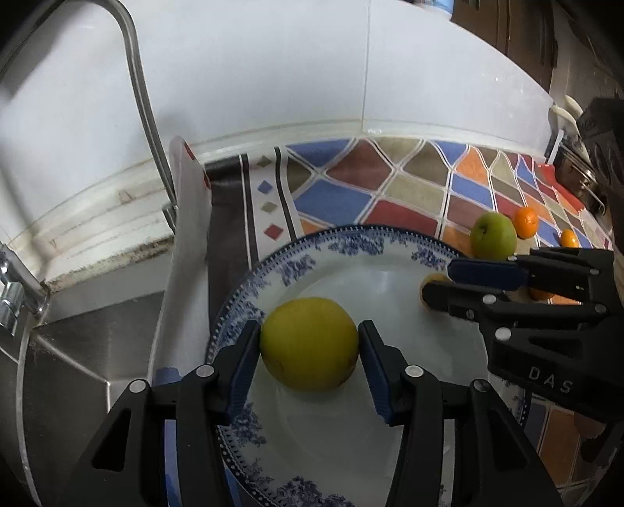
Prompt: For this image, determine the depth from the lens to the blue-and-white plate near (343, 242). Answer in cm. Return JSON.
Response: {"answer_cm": 18.4}

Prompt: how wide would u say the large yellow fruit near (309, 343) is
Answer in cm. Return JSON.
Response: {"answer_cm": 4.5}

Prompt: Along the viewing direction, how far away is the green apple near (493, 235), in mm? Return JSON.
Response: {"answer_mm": 158}

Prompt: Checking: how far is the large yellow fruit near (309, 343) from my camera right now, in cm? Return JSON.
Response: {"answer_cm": 9.5}

